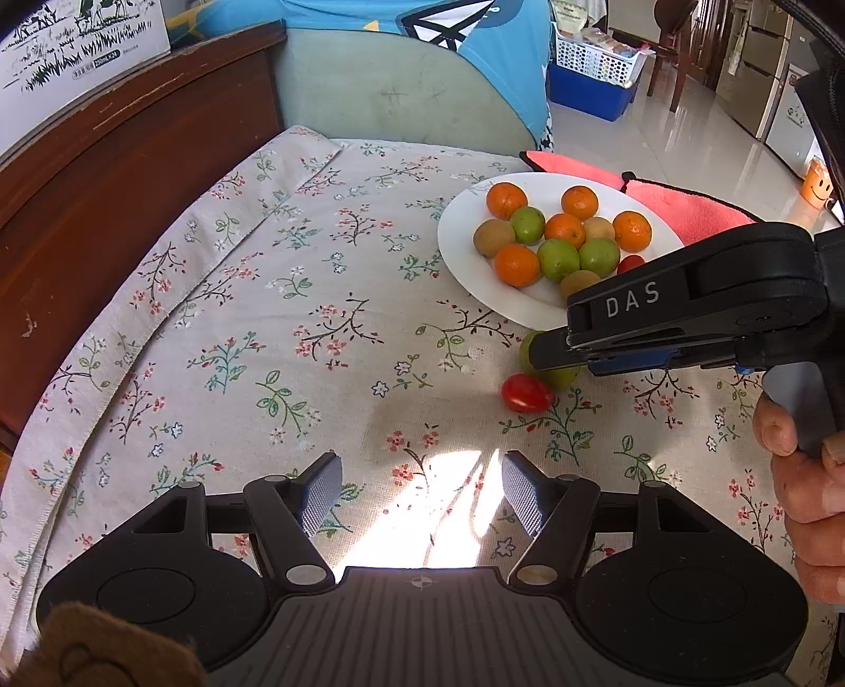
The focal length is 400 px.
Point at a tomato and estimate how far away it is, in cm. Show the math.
Pixel: (526, 395)
Endpoints: (503, 385), (551, 404)
Span in pixels = sqrt((551 - 503)^2 + (404 - 385)^2) = 52 px
Real span ≈ 2.8 cm
Distance = focal length * real span / span in pixels = 400 * 2.8 / 52 = 21.5 cm
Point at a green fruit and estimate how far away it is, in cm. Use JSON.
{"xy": [559, 256], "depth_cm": 24.4}
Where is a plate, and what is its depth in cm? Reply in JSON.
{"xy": [535, 306], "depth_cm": 24.3}
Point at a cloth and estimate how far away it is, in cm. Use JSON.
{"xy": [315, 323], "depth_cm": 24.8}
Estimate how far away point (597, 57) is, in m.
1.15
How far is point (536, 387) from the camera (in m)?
0.20
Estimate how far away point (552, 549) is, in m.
0.07
